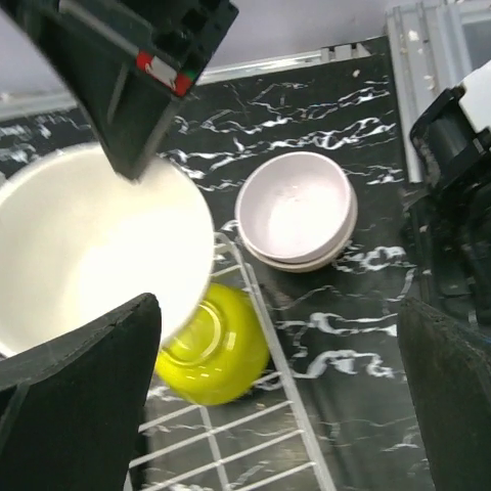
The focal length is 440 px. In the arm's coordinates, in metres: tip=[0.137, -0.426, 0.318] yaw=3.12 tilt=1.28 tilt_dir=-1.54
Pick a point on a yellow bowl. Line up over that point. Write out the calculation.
Yellow bowl: at (212, 360)
Spot straight below the gripper: (338, 389)
Offset right in the picture ≈ -0.095 m
Offset up in the picture ≈ 0.016 m
Picture right, in the arm's axes = (cos(yaw), sin(yaw)) = (cos(3.12), sin(3.12)) = (-1.000, 0.022)
Picture up, in the arm's axes = (-sin(yaw), cos(yaw)) = (-0.022, -1.000)
Move = offset right × picture right + offset up × picture up = -0.095 × (-1.000, 0.022) + 0.016 × (-0.022, -1.000) = (0.095, -0.018) m
New position = tip + move = (0.137, -0.426) + (0.095, -0.018) = (0.232, -0.444) m
Distance to move = √(0.095² + (-0.018)²) = 0.097 m
Lined up to begin with (within 0.02 m)? 0.097 ≥ 0.02, so no
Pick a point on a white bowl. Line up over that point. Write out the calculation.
White bowl: at (297, 196)
Spot straight below the gripper: (338, 389)
Offset right in the picture ≈ -0.031 m
Offset up in the picture ≈ 0.189 m
Picture right, in the arm's axes = (cos(yaw), sin(yaw)) = (cos(3.12), sin(3.12)) = (-1.000, 0.022)
Picture up, in the arm's axes = (-sin(yaw), cos(yaw)) = (-0.022, -1.000)
Move = offset right × picture right + offset up × picture up = -0.031 × (-1.000, 0.022) + 0.189 × (-0.022, -1.000) = (0.027, -0.190) m
New position = tip + move = (0.137, -0.426) + (0.027, -0.190) = (0.164, -0.616) m
Distance to move = √(0.027² + (-0.190)²) = 0.192 m
Lined up to begin with (within 0.02 m)? 0.192 ≥ 0.02, so no
